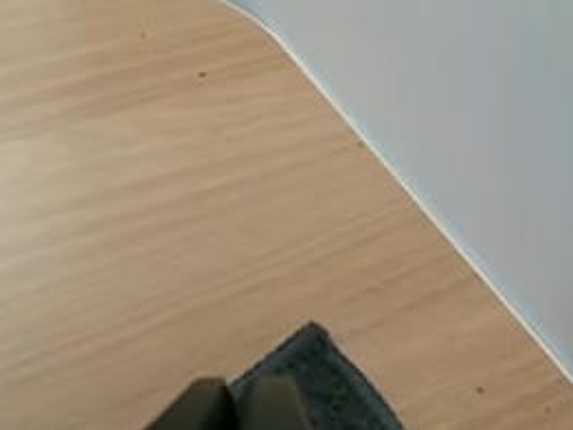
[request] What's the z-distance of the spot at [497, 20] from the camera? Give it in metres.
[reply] 0.168
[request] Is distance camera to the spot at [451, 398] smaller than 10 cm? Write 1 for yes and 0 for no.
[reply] 0
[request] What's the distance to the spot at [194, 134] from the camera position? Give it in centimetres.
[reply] 21.4
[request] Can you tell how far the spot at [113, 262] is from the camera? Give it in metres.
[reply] 0.185
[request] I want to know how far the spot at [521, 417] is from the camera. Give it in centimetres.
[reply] 17.4
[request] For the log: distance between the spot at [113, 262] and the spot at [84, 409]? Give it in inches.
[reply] 1.4
